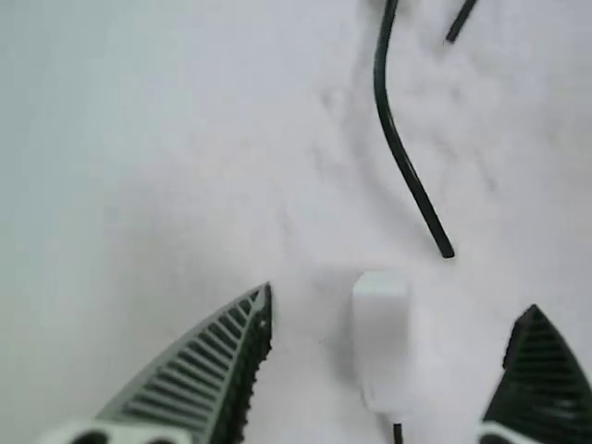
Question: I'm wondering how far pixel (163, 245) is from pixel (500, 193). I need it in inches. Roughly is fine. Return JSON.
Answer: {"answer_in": 6}

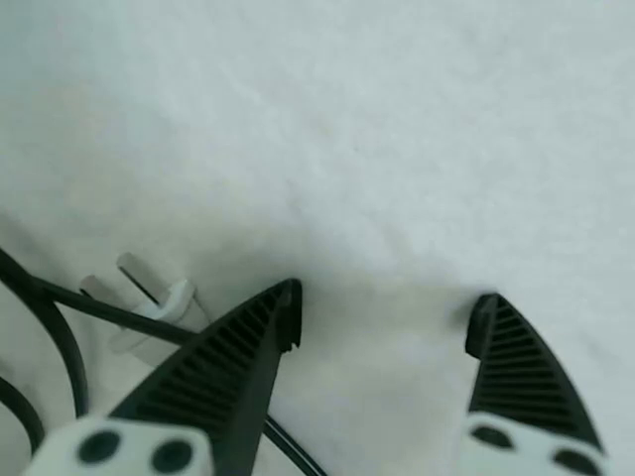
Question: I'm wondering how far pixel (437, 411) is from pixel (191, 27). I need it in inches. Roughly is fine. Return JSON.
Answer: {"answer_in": 6}

